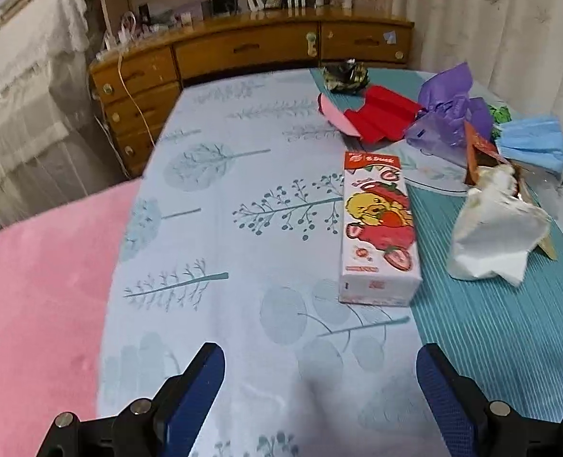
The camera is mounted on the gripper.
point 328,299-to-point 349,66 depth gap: 7.6 inches.
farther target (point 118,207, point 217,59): Point 217,59.
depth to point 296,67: 37.1 inches.
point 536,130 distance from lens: 9.1 inches.
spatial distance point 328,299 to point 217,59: 38.5 inches.
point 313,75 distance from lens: 19.9 inches.
